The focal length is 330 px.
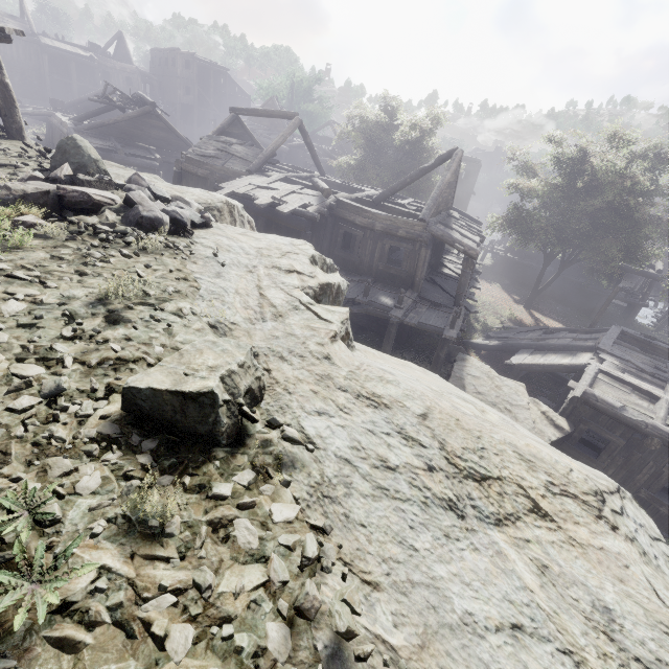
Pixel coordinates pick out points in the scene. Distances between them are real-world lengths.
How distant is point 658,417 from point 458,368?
20.6ft

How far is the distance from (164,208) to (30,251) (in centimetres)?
239

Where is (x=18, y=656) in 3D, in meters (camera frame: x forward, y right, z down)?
(1.19, -1.13, 1.15)

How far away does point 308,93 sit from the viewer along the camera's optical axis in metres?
47.8

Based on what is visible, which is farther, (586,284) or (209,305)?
(586,284)

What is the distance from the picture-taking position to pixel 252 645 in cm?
142

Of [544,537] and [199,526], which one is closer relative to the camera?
[199,526]

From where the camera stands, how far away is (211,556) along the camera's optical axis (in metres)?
1.65

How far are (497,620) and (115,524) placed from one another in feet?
6.50

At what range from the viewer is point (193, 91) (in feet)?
149

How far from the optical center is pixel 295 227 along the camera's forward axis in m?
14.5

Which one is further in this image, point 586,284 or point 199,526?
point 586,284

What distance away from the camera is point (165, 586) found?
148cm

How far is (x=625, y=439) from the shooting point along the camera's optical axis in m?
10.9

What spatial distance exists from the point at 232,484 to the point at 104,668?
89cm

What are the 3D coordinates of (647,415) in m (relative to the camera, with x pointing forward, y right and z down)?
(11.07, 10.36, 2.68)

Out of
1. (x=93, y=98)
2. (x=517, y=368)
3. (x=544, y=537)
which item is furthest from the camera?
(x=93, y=98)

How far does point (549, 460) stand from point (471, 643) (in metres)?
1.69

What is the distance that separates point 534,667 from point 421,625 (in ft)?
1.74

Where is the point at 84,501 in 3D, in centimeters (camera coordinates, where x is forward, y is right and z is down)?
(168, -126, 84)

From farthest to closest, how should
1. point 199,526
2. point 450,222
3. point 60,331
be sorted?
point 450,222, point 60,331, point 199,526

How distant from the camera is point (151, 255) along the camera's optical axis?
4.53 m

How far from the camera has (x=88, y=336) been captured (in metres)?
2.72
